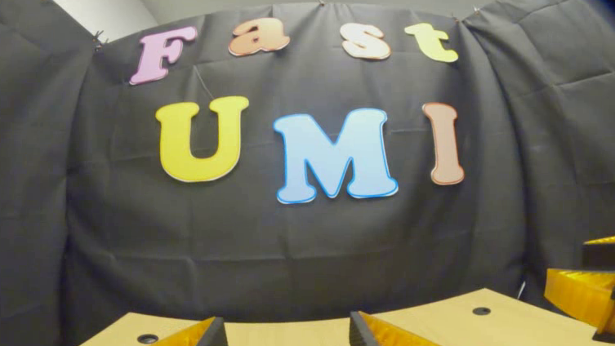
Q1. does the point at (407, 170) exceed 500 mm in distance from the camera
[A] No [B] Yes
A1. [B]

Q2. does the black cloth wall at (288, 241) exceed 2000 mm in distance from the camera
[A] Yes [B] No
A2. [B]

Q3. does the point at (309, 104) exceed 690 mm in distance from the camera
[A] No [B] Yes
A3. [B]

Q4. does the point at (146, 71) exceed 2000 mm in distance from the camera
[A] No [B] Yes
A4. [A]

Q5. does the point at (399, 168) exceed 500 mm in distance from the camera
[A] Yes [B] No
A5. [A]

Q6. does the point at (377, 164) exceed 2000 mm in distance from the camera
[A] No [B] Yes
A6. [A]

